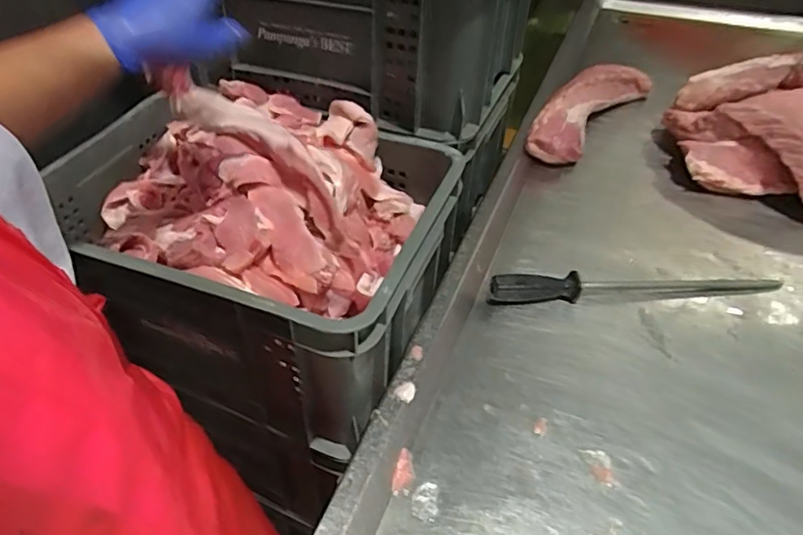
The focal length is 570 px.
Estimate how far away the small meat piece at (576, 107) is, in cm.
112.5
